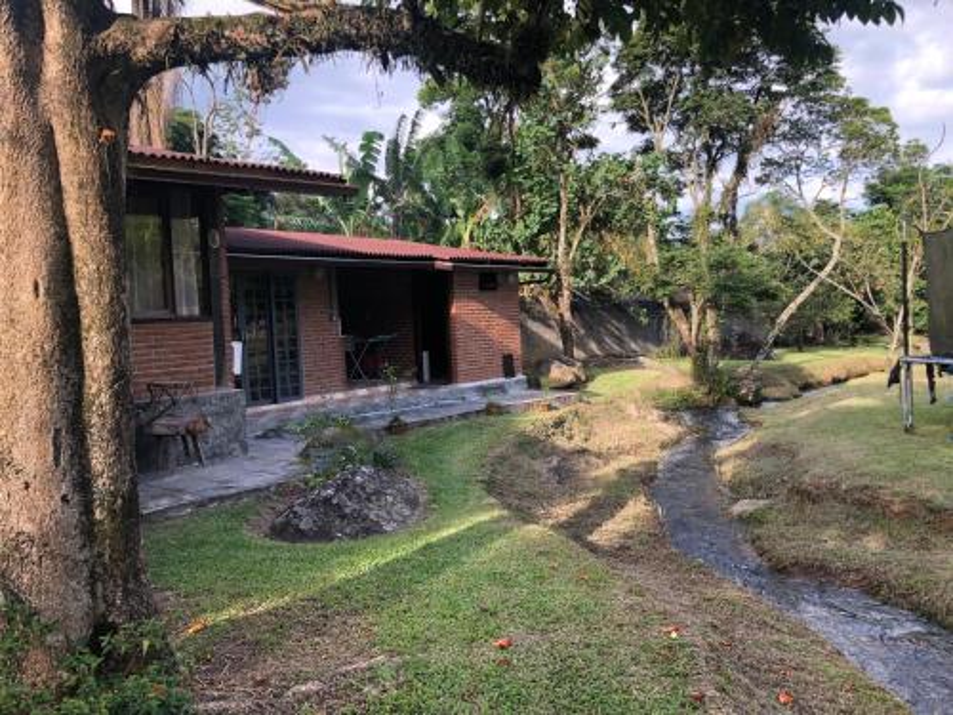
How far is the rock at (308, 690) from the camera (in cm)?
371.7
